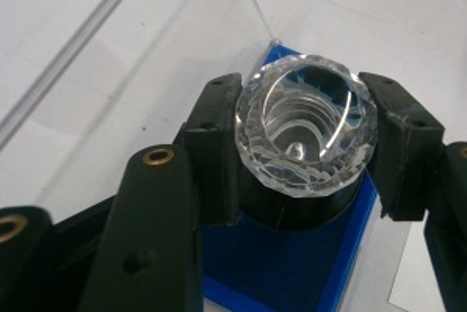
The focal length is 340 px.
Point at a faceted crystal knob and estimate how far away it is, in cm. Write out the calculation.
Position in the image: (306, 108)
Edges: (306, 55), (306, 196)
Size in the image = 196 - 55 = 141 px
True size ≈ 4.1 cm
Distance from the camera = focal length · true size / size in the image = 340 · 4.1 / 141 = 9.9 cm
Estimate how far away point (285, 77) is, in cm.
10.2
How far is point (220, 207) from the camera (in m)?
0.086
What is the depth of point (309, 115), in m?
0.104
